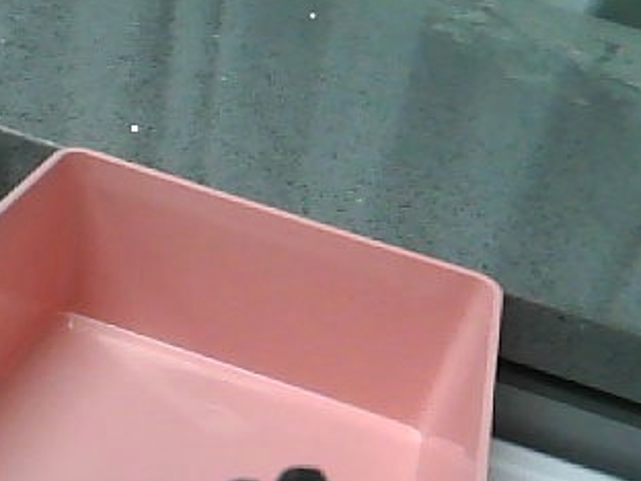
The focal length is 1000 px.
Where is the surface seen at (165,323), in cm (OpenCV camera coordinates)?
(-8.6, 4.6, 55.0)

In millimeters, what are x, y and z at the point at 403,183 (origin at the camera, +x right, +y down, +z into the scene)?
(49, -33, 602)

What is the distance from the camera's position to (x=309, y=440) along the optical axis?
0.517 meters

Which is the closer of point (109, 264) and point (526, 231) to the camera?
point (109, 264)

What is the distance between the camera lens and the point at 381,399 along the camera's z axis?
0.545 m

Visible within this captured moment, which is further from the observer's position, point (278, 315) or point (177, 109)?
point (177, 109)

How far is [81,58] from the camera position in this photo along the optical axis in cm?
64.4

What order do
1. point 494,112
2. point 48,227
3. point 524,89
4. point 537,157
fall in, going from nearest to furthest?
point 48,227 → point 537,157 → point 494,112 → point 524,89

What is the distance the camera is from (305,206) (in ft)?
1.798

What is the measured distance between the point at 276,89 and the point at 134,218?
0.192 meters

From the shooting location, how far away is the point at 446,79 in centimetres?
77.6

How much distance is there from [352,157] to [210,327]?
14.5 cm

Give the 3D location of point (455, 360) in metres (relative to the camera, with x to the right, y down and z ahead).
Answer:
(0.069, 0.062, 0.517)

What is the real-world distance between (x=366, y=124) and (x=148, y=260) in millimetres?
200

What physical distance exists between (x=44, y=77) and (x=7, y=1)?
0.123m

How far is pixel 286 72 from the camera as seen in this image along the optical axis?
0.712m

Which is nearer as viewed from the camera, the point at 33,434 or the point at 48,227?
the point at 33,434

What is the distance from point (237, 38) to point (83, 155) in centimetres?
25.9

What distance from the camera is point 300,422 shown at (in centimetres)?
52.9

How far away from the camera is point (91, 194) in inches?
20.66

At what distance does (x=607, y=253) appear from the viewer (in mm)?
583

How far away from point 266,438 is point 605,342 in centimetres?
18.0

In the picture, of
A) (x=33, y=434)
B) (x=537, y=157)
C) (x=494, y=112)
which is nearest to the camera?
(x=33, y=434)
